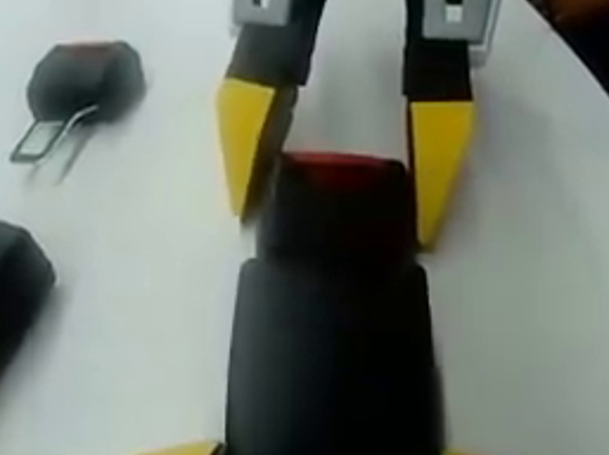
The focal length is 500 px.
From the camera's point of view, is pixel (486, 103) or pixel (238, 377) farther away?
Pixel (486, 103)
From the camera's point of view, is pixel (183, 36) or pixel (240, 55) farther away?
Pixel (183, 36)
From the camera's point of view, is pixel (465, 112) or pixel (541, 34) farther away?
Pixel (541, 34)
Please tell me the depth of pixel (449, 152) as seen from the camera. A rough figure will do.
0.16 meters
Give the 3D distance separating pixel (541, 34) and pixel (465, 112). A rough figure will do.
0.23 meters
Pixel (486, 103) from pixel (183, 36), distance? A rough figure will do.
0.19 meters
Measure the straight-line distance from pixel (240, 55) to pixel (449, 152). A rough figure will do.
0.08 meters
